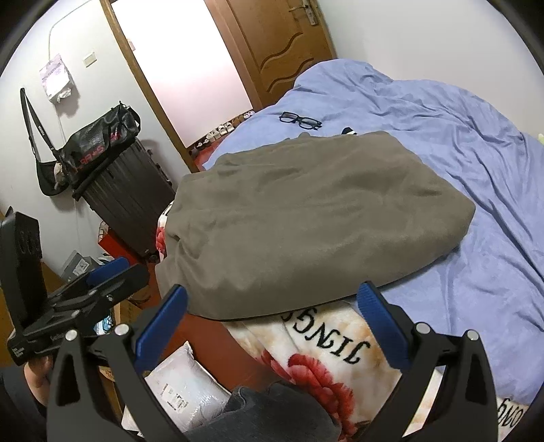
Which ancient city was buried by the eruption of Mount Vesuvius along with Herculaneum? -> Pompeii was buried along with Herculaneum in AD 79.
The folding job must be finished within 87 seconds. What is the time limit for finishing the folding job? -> 87 seconds
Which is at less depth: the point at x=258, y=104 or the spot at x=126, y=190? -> spot at x=126, y=190
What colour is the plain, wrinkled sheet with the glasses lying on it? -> Light blue
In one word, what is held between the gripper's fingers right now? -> Nothing
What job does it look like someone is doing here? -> A piece of fabric or clothing seems to be getting folded on a bed.
